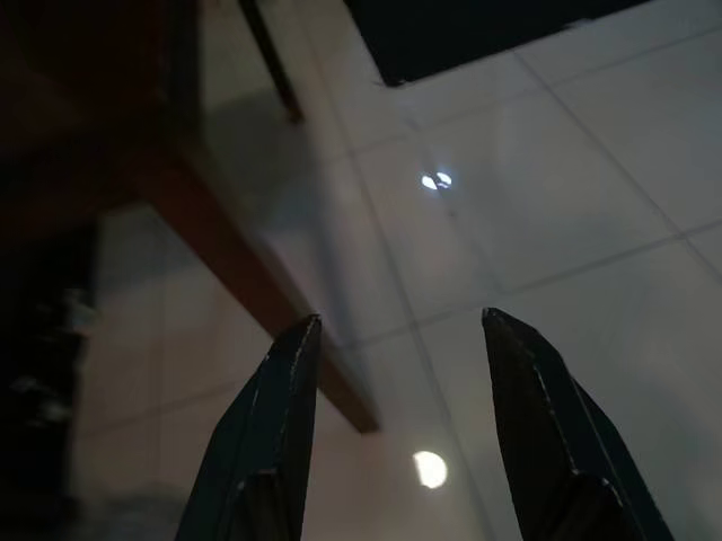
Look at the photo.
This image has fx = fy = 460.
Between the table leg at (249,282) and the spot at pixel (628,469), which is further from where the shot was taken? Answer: table leg at (249,282)
